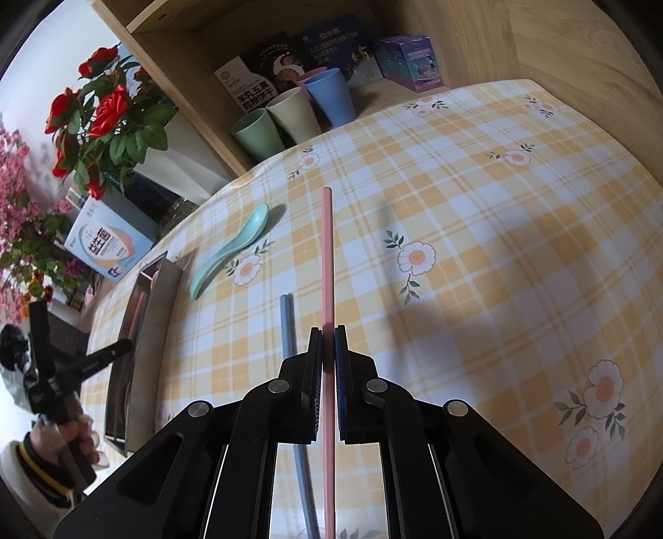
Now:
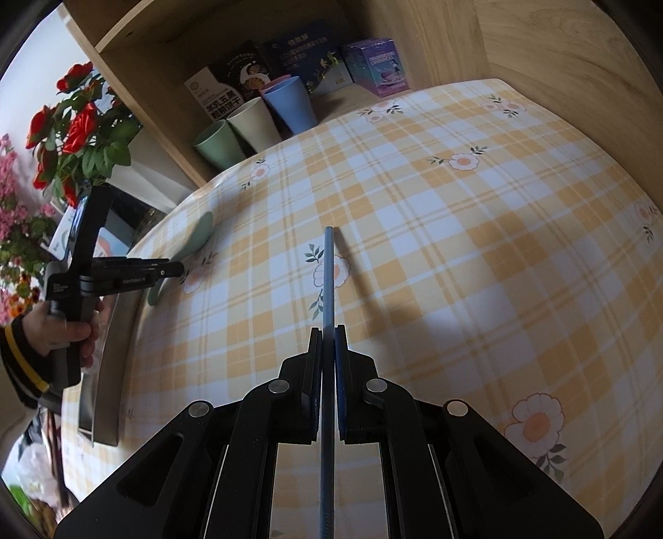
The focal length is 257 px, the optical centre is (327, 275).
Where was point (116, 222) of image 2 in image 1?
[138, 216]
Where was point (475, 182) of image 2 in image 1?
[531, 177]
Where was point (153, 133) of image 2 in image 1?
[190, 118]
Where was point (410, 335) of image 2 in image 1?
[501, 315]
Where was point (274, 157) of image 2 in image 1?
[322, 147]
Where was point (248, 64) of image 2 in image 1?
[281, 55]
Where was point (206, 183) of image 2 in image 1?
[246, 172]
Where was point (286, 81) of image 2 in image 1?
[326, 72]
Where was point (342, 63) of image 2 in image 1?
[372, 58]
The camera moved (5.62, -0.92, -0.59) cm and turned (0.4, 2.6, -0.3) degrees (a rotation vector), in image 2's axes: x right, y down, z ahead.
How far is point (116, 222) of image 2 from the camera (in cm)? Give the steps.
Same point in image 1: (138, 216)
Lens distortion: too large to triangulate
Depth ≈ 50.6 cm
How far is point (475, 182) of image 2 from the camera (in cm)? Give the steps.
Same point in image 1: (531, 177)
Lens distortion: too large to triangulate
Depth ≈ 18.5 cm
